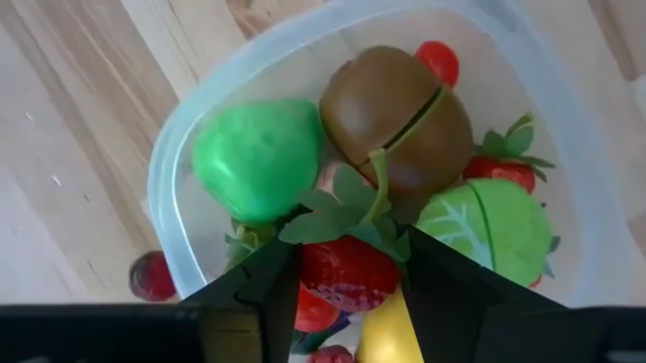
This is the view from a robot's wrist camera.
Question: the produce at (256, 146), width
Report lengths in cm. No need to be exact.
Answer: Roughly 5 centimetres.

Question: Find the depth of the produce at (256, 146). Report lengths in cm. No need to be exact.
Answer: I'd say 11 centimetres.

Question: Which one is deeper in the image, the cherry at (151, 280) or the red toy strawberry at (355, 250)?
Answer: The cherry is farther.

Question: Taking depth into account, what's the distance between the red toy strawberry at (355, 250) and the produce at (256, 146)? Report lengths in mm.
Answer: I get 51 millimetres.

